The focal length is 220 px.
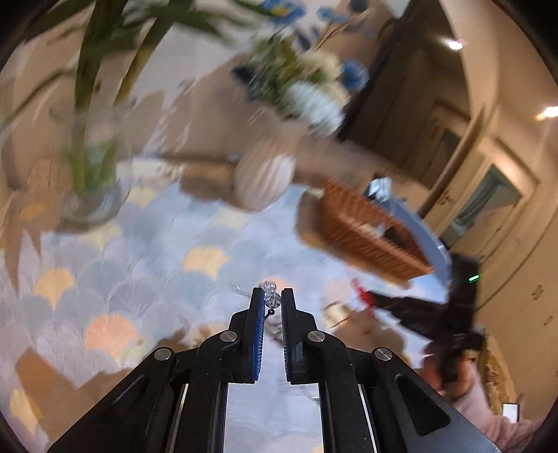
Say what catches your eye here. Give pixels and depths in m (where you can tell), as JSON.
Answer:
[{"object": "basket", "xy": [362, 233], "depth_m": 0.332}, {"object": "clear bead bracelet", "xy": [270, 294]}]

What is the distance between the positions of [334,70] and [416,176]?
66.4cm

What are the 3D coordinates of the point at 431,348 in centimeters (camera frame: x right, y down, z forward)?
(19.8, 13.9, 19.1)

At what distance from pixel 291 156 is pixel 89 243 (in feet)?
1.017

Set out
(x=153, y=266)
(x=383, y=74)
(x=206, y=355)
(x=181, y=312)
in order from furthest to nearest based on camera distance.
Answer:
1. (x=383, y=74)
2. (x=153, y=266)
3. (x=181, y=312)
4. (x=206, y=355)

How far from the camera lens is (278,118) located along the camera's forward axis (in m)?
0.261

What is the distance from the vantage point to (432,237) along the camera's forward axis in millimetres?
546

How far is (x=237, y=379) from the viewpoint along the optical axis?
63mm

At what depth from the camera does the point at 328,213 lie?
0.354 m

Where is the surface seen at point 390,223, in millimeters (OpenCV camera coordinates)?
(302, -40, 506)

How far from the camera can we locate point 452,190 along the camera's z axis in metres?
1.324

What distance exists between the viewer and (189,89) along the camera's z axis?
26.7 cm

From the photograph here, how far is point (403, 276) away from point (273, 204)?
319 mm

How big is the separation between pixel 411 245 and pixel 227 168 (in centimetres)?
46.9

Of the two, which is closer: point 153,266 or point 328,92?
point 153,266

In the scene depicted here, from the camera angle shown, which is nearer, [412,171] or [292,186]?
[292,186]

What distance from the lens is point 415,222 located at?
585mm

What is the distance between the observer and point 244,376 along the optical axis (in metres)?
0.063
